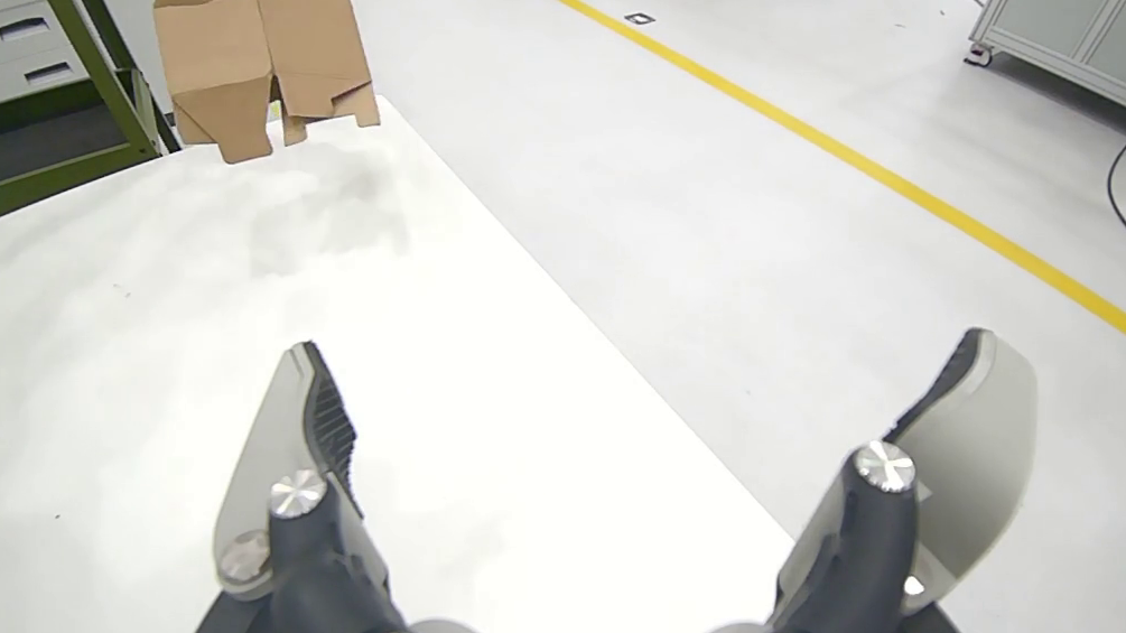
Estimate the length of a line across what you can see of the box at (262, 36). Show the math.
Real span ≈ 16.4 cm
Edges: (164, 64), (352, 12)
Span in the image = √((352 - 164)² + (64 - 12)²) = 195 px
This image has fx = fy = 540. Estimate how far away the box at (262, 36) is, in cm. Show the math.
Distance from the camera = focal length · real span / span in the image = 540 · 16.4 / 195 = 45.4 cm
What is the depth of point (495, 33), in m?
2.161
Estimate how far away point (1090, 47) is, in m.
2.213
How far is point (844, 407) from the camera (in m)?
1.192
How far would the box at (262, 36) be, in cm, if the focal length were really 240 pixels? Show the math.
Distance from the camera = focal length · real span / span in the image = 240 · 16.4 / 195 = 20.2 cm
